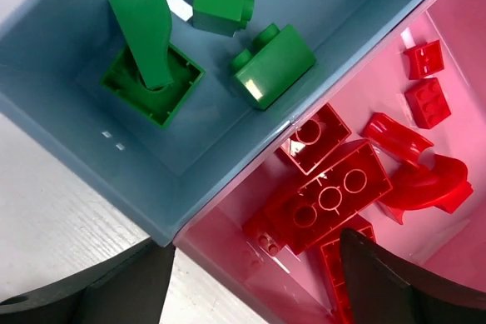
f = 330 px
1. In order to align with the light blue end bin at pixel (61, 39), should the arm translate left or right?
left
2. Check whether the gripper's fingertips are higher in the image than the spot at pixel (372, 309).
yes
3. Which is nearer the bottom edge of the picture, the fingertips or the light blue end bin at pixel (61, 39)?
the fingertips
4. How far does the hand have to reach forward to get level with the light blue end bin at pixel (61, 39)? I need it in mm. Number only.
30
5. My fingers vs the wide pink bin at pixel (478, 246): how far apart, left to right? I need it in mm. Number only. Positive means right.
133
